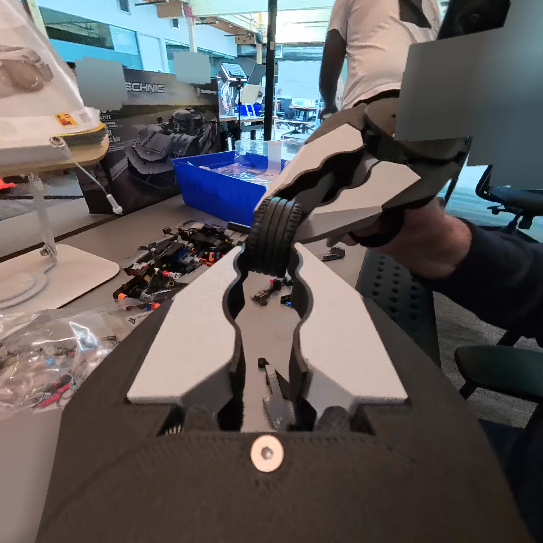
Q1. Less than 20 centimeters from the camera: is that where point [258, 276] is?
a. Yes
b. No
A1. b. No

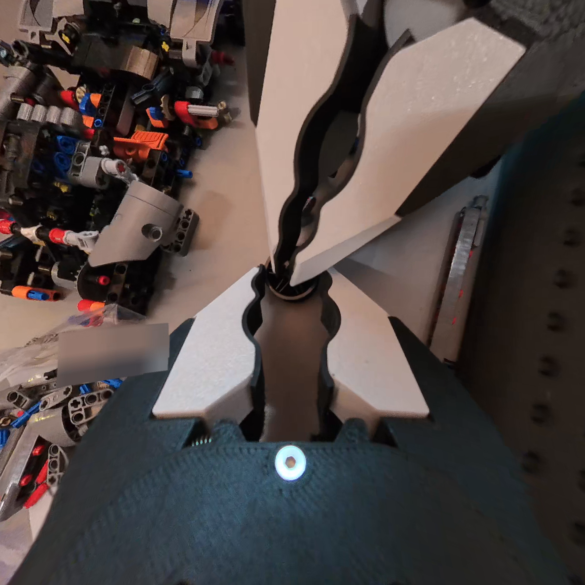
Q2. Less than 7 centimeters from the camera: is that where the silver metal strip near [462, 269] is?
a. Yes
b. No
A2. b. No

